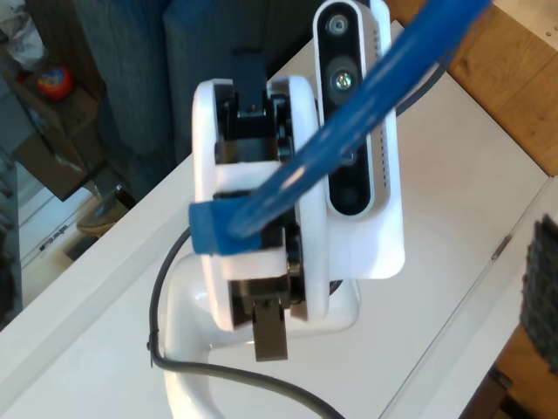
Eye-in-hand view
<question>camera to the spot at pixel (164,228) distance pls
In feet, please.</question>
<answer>4.8 ft</answer>
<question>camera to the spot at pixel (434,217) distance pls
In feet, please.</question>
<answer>5.6 ft</answer>
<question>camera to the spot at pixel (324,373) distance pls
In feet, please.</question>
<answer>4.7 ft</answer>
